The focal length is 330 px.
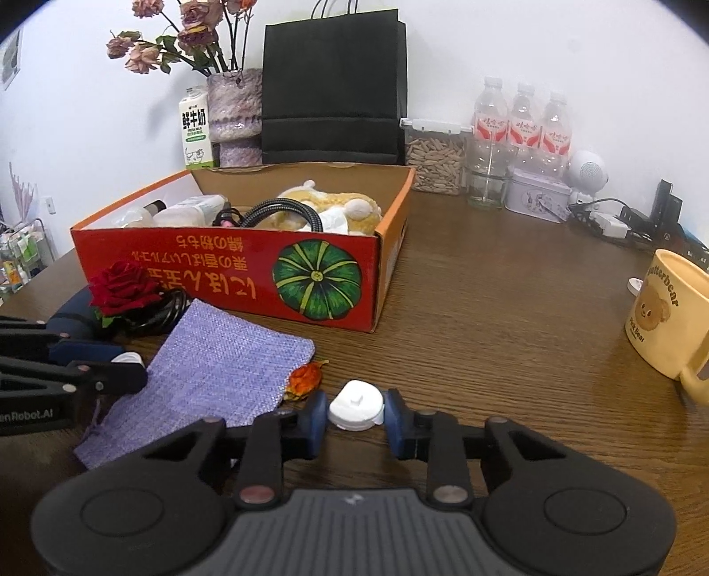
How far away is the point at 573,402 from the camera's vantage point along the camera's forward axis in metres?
0.17

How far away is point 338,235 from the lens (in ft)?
0.60

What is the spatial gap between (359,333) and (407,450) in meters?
0.13

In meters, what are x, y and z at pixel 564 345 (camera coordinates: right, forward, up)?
(0.157, 0.212, -0.019)

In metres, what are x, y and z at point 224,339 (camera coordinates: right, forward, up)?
(-0.086, 0.204, -0.013)

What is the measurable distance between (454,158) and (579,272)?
11.13 inches

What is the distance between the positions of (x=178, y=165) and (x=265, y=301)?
2.556 ft

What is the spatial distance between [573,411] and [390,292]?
0.17 metres

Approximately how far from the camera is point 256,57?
52.1cm

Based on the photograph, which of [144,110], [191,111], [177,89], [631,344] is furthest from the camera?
[144,110]

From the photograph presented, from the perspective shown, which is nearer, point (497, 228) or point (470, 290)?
point (470, 290)

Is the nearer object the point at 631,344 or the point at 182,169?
the point at 631,344

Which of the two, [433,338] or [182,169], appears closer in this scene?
[433,338]

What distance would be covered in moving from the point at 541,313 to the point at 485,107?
42.7 cm

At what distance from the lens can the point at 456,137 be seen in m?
0.45

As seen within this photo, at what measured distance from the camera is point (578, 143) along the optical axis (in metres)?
0.46

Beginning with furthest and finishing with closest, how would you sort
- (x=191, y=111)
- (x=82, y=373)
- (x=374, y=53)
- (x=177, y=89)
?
(x=177, y=89), (x=191, y=111), (x=374, y=53), (x=82, y=373)

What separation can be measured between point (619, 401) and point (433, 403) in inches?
5.38

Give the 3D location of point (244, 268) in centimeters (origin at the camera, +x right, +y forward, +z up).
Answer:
(-7.5, 21.2, 3.5)

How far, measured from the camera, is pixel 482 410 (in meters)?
0.17

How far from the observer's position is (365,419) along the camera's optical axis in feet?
0.49

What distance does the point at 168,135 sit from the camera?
27.02 inches

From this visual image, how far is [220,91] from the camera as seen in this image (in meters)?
0.48
